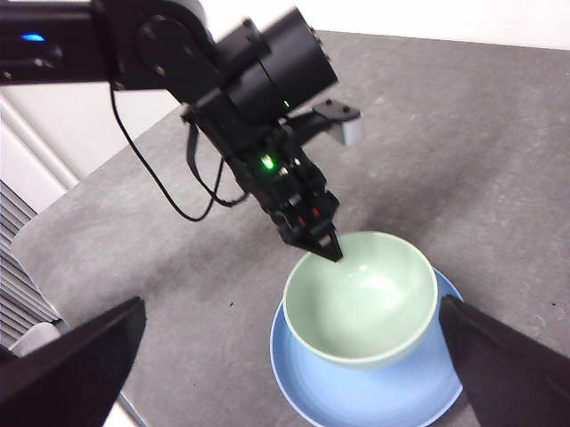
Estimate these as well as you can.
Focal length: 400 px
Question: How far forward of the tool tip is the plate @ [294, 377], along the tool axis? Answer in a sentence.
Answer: Depth-wise, along the approach, the plate @ [294, 377] lies in front of the fingers by 211 millimetres.

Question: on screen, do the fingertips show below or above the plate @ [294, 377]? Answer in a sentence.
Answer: The fingertips appear above the plate @ [294, 377] in the 2D image.

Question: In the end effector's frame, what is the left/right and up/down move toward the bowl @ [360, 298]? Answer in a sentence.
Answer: The gripper should go 67 millimetres to the right and 152 millimetres down.

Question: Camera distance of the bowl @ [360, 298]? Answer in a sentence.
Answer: The photo places the bowl @ [360, 298] at a depth of 399 millimetres.

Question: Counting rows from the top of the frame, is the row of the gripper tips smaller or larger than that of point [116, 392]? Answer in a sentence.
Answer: The row number is smaller for the gripper tips.

